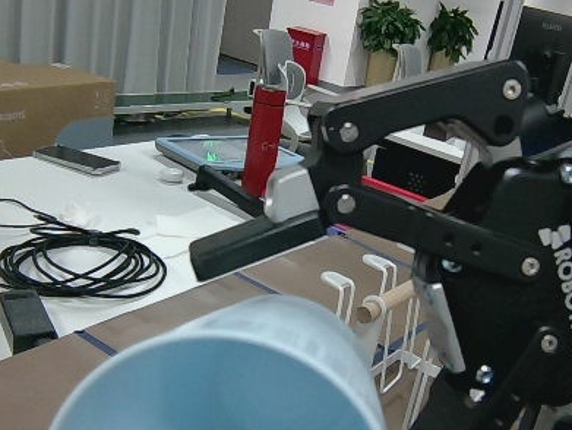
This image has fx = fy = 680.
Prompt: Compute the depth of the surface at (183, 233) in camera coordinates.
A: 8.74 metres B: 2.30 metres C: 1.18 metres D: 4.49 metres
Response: C

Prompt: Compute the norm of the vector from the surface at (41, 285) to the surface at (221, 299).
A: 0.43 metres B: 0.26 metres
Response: B

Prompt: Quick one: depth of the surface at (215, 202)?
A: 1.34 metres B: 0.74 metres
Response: A

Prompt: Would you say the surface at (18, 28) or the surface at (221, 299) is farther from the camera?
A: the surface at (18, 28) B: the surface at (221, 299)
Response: A

